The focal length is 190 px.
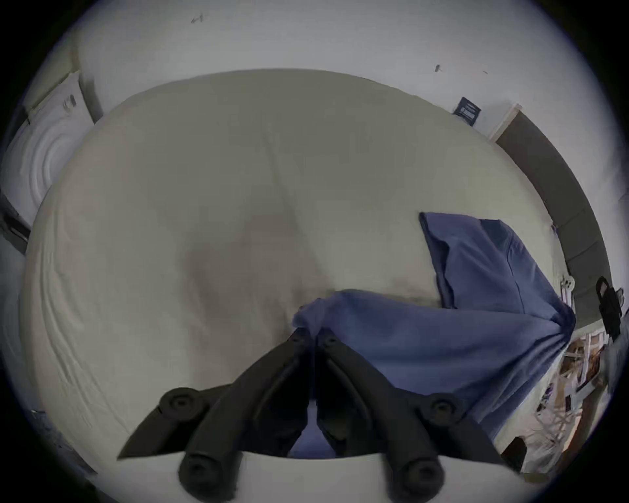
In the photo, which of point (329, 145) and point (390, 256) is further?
point (329, 145)

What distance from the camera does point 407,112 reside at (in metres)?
0.363

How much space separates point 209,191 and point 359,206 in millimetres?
156

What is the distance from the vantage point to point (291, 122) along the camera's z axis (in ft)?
0.780

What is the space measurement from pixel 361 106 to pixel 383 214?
309 mm

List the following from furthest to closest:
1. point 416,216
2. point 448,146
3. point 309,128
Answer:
1. point 448,146
2. point 309,128
3. point 416,216

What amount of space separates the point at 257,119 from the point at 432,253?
0.312 metres

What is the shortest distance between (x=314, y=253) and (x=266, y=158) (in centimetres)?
13.0

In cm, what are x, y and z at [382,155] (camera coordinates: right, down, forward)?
(9.7, -14.0, 23.3)

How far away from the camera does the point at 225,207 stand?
16.1 cm

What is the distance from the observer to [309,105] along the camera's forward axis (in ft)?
0.911

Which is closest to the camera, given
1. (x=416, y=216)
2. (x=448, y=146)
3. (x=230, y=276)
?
(x=230, y=276)

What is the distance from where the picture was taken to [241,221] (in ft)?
0.517

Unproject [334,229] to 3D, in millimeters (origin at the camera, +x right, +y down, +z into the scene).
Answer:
(18, -21, 167)

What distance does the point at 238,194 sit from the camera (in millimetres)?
169

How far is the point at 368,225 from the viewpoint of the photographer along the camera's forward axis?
17.5 cm

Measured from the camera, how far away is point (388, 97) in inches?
15.87

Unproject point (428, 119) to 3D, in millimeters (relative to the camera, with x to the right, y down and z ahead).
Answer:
(330, -387, 381)

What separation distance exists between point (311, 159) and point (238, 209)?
10.5 cm

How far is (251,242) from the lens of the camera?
0.495 ft

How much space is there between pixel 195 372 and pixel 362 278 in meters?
0.156

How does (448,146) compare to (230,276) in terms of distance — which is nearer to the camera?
(230,276)

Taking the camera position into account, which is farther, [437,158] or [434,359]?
[437,158]
